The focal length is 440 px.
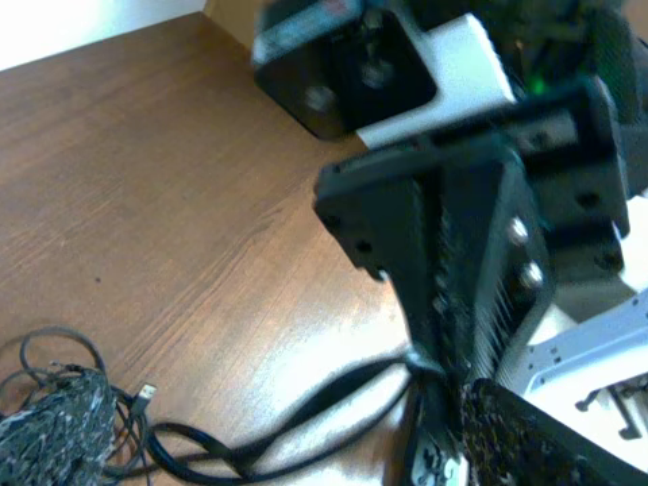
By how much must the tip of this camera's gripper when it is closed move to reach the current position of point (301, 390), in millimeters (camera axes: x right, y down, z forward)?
(-21, 149, 445)

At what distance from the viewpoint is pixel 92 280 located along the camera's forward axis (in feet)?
1.552

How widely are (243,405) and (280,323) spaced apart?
125mm

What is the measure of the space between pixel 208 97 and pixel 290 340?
0.473m

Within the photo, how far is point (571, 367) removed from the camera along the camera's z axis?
435 mm

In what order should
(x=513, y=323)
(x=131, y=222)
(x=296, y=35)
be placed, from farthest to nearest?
(x=131, y=222)
(x=513, y=323)
(x=296, y=35)

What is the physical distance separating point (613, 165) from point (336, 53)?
0.095 m

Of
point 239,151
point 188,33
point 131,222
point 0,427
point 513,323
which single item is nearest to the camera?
point 0,427

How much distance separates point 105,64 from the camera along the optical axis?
689mm

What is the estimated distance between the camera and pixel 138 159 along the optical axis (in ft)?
1.997

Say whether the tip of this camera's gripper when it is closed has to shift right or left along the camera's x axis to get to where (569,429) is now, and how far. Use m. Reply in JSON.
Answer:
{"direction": "right", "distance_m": 0.047}

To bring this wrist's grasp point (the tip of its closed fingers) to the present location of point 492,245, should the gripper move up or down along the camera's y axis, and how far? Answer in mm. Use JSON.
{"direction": "up", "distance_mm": 33}

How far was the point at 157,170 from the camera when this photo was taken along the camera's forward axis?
0.617m

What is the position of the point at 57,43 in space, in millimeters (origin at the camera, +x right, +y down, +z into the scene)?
(-403, -301, 635)

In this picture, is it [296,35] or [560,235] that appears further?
[560,235]

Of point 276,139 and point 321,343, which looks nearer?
point 321,343

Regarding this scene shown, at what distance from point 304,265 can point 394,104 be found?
542 mm

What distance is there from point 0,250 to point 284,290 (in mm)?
341

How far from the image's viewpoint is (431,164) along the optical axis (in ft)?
0.458

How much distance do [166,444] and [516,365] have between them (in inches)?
15.33

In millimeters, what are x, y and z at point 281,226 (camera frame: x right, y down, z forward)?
(-68, -27, 691)

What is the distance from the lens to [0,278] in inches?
16.58

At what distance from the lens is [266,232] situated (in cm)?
66.6

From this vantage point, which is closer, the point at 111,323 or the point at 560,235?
the point at 560,235

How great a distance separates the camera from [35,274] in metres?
0.443

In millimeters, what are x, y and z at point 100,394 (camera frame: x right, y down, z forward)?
(-47, 32, 88)

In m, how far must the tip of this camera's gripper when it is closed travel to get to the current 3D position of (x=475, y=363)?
0.048
